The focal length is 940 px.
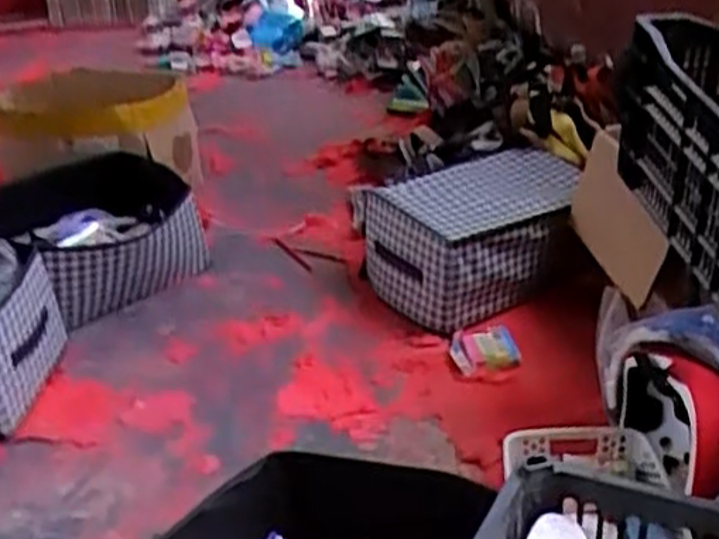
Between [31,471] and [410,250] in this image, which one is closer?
[31,471]

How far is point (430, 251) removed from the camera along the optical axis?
5.123 feet

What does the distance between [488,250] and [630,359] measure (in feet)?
1.25

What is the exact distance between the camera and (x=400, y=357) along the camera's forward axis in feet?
5.07

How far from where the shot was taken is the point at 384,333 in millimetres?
1648

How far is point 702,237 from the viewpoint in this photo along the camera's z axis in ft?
3.40

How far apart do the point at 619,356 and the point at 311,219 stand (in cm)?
106.5

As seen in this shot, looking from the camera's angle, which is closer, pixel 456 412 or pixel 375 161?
pixel 456 412

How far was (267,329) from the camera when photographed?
5.850 ft

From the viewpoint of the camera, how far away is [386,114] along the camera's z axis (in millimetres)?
2828

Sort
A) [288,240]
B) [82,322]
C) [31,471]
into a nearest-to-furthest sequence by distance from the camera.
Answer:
[31,471]
[82,322]
[288,240]

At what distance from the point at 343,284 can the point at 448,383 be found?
353 mm

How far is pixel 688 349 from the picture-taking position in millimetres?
1154

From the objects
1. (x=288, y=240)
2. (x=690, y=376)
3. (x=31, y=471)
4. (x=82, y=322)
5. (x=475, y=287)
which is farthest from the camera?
(x=288, y=240)

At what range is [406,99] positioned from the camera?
9.330ft

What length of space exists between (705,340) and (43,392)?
1.07 metres

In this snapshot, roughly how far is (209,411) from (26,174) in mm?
1205

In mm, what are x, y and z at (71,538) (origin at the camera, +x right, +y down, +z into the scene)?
(-383, 360, 1286)

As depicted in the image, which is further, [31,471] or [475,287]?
[475,287]

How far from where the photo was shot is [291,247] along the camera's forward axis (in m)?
2.13

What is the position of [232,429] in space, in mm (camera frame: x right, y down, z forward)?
(-196, 249, 1476)

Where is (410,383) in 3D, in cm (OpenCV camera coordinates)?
(8.3, 18.5, 152.7)

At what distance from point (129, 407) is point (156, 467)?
119 millimetres
